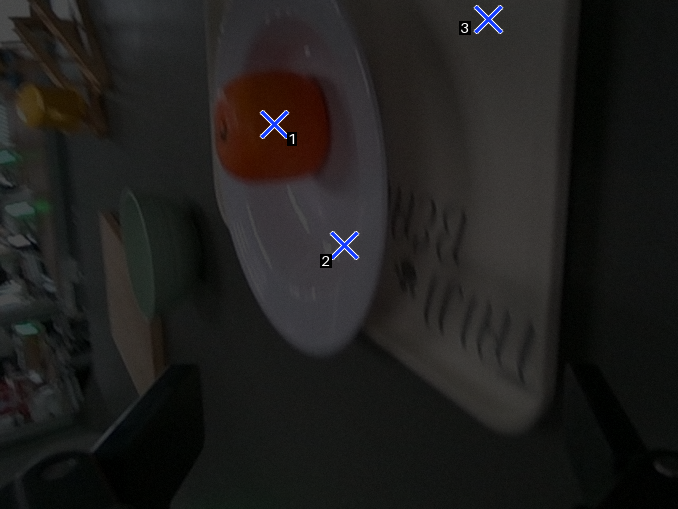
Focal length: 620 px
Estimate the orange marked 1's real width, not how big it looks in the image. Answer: 6.4 cm.
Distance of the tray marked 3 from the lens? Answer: 25.1 cm.
